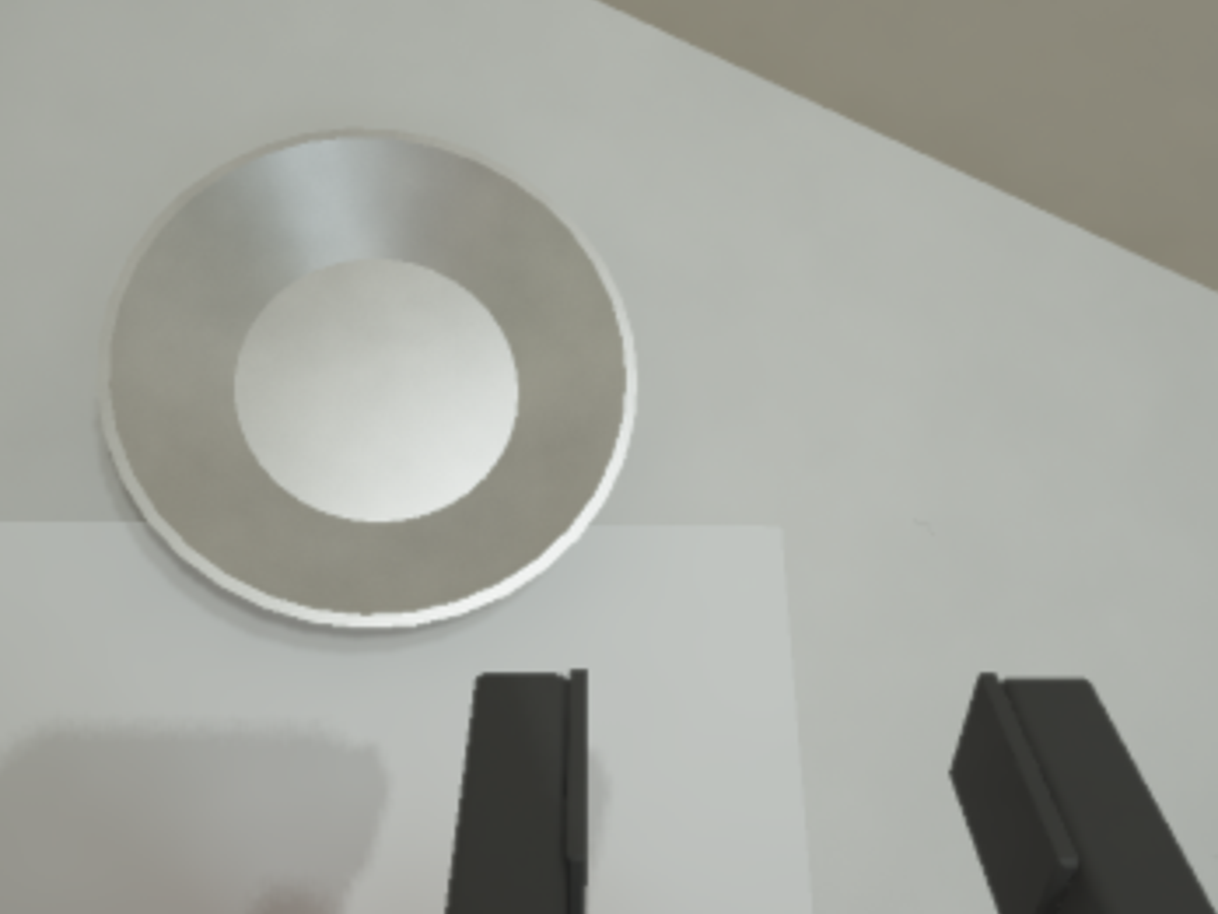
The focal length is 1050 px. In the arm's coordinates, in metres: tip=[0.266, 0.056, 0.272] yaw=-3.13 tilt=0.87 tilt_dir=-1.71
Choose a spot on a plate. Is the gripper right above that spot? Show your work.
Plate: at (365, 376)
Spot straight below the gripper: (548, 744)
Offset right in the image ≈ -0.056 m
Offset up in the image ≈ 0.102 m
Image right, in the arm's axes = (cos(yaw), sin(yaw)) = (cos(-3.13), sin(-3.13)) = (-1.000, -0.012)
Image up, in the arm's axes = (-sin(yaw), cos(yaw)) = (0.012, -1.000)
Move = offset right · image right + offset up · image up = -0.056 · (-1.000, -0.012) + 0.102 · (0.012, -1.000) = (0.057, -0.101) m
New position = tip + move = (0.266, 0.056) + (0.057, -0.101) = (0.323, -0.045) m
Length of the move = √(0.057² + (-0.101)²) = 0.116 m
Lined up (within 0.02 m)? 0.116 ≥ 0.02, so no
